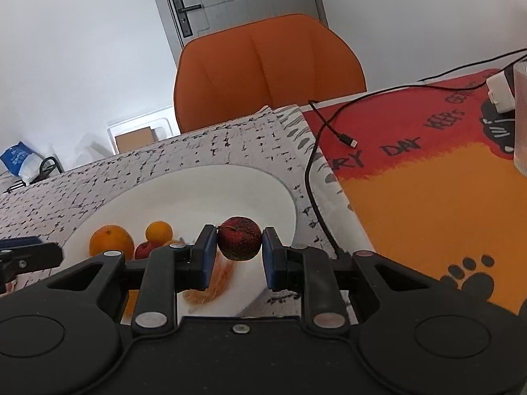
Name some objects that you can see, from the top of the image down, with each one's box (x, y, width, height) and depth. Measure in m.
1. orange chair: [174, 14, 192, 118]; 0.736 m
2. brown cardboard box: [115, 127, 42, 27]; 1.738 m
3. blue and white bag: [0, 141, 43, 44]; 1.603 m
4. white round plate: [55, 165, 241, 155]; 0.286 m
5. orange fruit: [145, 221, 28, 24]; 0.246 m
6. orange fruit: [89, 225, 45, 35]; 0.228 m

